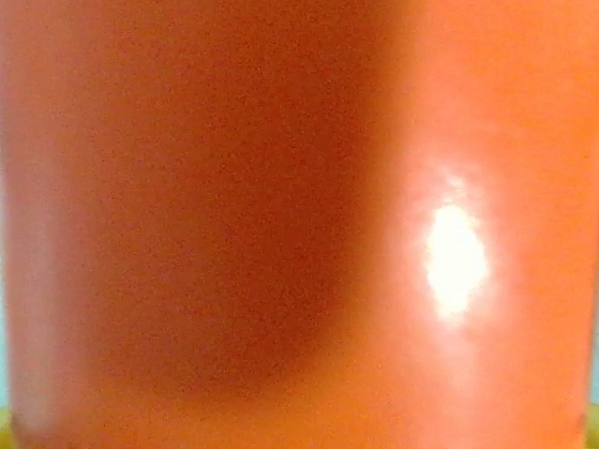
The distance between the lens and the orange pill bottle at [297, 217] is 4.3 cm.
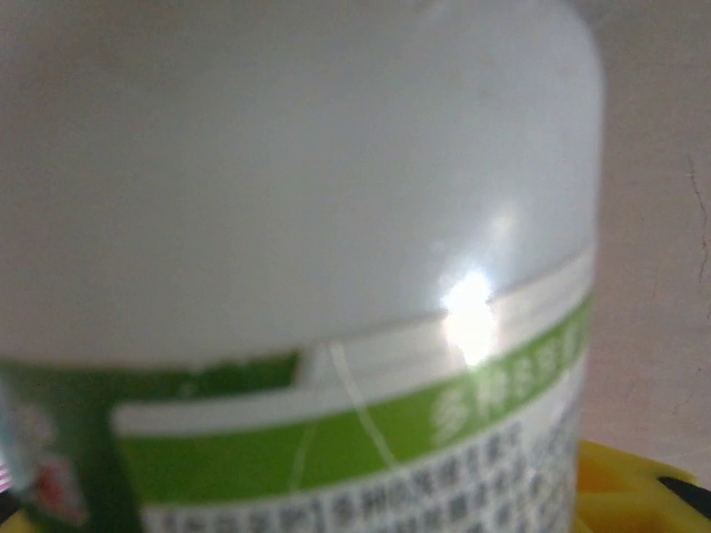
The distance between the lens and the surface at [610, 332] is 14.9 cm.
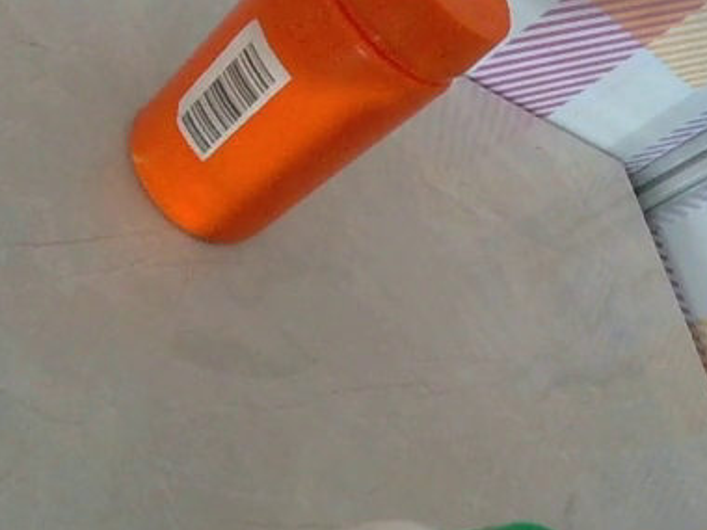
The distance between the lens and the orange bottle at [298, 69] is 18.3 cm.
